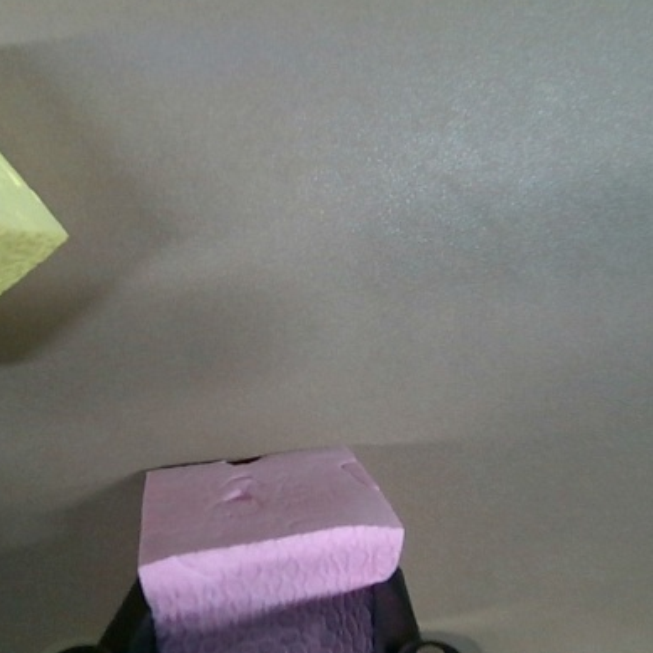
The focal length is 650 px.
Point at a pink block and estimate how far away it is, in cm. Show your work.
Location: (264, 553)
Opposite edges: (150, 603), (368, 603)
Size in the image = 368 - 150 = 218 px
Real size ≈ 4.7 cm
Depth = focal length · real size / size in the image = 650 · 4.7 / 218 = 14.0 cm
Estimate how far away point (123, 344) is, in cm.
18.9
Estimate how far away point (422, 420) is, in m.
0.20
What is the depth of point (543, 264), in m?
0.20
